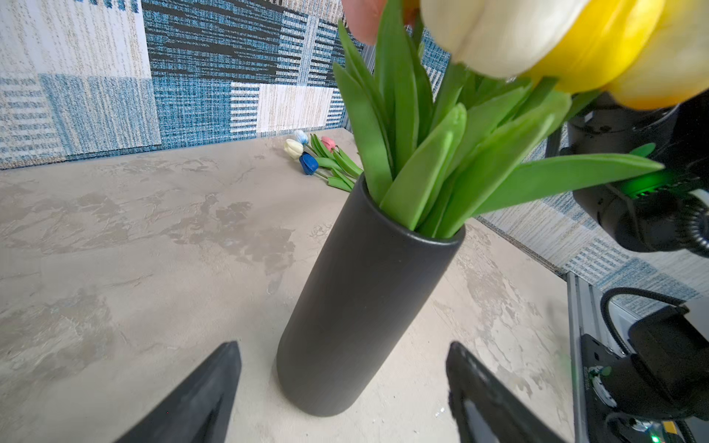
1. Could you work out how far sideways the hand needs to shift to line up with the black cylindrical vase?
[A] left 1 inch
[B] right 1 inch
[B] right 1 inch
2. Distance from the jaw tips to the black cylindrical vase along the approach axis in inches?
2 inches
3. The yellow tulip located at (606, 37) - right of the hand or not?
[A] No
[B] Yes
[B] Yes
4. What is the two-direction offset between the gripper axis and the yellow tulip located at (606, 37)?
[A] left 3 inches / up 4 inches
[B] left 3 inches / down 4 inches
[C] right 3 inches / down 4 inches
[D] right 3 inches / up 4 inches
[D] right 3 inches / up 4 inches
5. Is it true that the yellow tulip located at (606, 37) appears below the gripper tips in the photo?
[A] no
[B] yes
[A] no
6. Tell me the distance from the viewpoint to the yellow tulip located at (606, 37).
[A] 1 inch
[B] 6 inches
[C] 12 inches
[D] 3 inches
[D] 3 inches
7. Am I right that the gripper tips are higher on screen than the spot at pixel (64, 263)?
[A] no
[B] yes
[A] no
